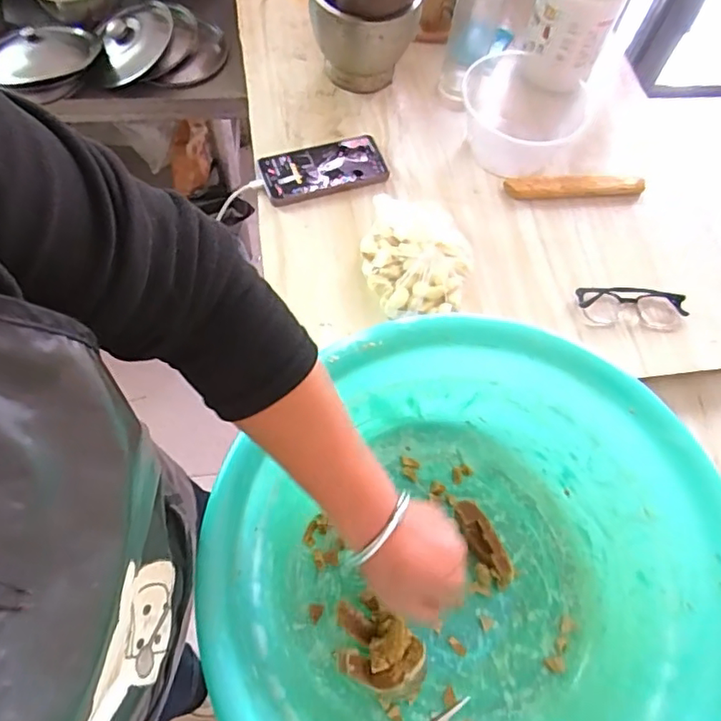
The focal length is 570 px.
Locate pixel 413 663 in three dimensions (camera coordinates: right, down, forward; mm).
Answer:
(46, 264, 498)

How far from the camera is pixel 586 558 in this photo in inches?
23.13

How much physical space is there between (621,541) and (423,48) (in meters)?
0.726

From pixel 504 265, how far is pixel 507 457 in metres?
0.250

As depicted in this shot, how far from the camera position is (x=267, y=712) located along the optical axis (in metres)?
0.415

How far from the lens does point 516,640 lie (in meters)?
0.564

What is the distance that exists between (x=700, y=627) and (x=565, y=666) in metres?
0.142

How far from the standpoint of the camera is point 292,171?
29.33 inches

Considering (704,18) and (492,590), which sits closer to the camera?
(492,590)

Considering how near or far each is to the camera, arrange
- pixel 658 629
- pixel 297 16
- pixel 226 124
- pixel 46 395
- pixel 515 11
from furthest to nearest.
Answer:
pixel 226 124
pixel 515 11
pixel 297 16
pixel 658 629
pixel 46 395

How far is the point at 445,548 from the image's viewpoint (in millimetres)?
444

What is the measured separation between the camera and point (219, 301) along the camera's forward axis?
342 millimetres

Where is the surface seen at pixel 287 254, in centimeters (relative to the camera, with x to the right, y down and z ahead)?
(-9.2, -13.3, 72.3)

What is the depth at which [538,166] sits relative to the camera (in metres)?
0.815

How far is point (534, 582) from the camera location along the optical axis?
23.02 inches

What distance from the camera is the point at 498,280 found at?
718 millimetres

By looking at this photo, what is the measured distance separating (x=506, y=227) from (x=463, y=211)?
0.060 m

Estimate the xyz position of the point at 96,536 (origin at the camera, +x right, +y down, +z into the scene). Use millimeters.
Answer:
(-104, 70, 225)

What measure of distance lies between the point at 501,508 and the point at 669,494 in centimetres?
17.0

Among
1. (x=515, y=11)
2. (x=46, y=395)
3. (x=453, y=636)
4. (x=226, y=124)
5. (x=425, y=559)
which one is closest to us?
(x=46, y=395)

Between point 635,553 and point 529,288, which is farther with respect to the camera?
point 529,288

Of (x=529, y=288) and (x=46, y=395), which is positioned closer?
(x=46, y=395)

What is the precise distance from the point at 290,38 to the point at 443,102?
0.832ft
